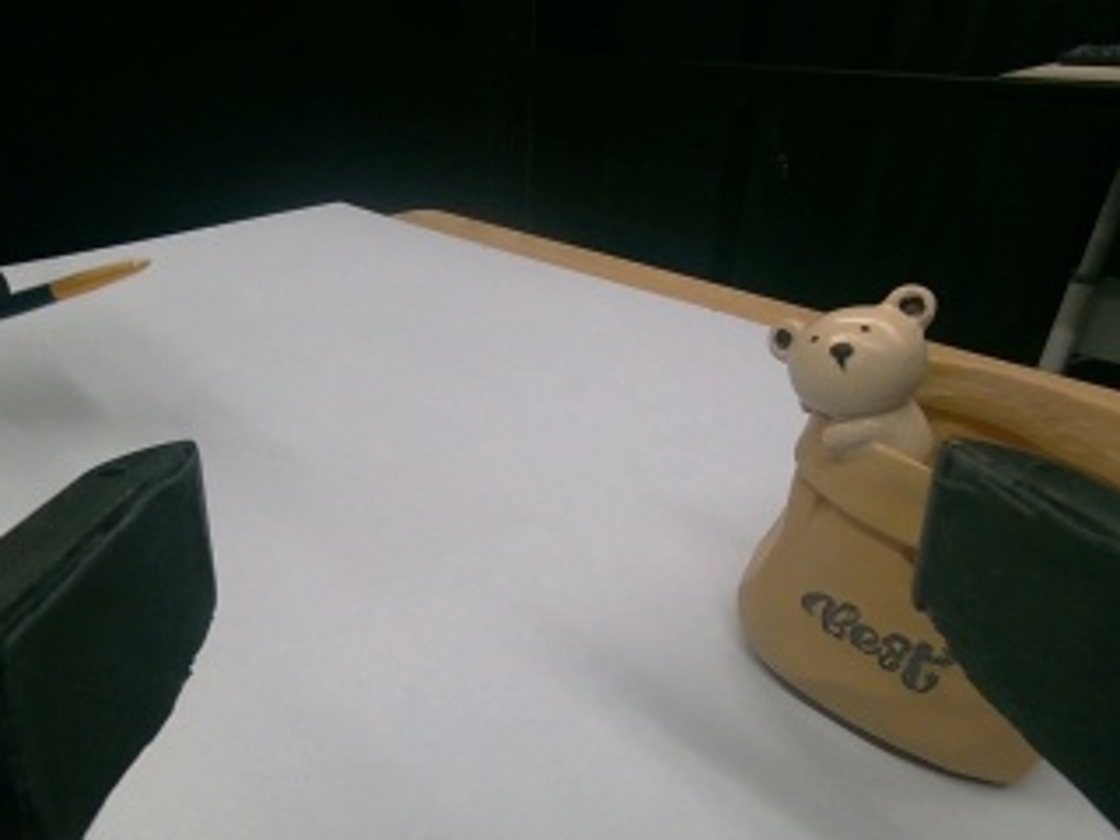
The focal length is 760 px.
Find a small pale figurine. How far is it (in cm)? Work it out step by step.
Pixel: (852, 355)
Edge pixels: (850, 448), (854, 308)
Size in the image = sqrt((854 - 850)**2 + (448 - 308)**2) = 140 px
Physical size ~ 3.1 cm
Depth = focal length * physical size / size in the image = 760 * 3.1 / 140 = 16.8 cm
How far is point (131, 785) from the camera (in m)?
0.180
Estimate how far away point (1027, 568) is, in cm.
7.1
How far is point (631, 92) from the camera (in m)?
1.351
